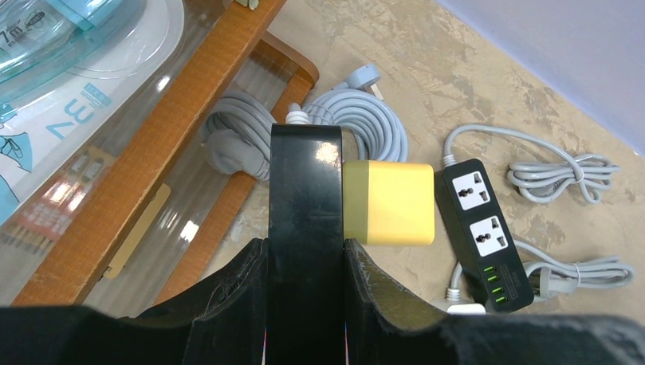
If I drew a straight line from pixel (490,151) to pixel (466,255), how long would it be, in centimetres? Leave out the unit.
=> 14.0
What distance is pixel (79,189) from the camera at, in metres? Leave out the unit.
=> 0.145
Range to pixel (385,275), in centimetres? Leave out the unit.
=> 9.9
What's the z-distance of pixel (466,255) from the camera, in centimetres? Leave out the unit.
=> 35.1
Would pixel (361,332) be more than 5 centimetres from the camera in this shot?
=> yes
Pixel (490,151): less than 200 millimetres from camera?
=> no
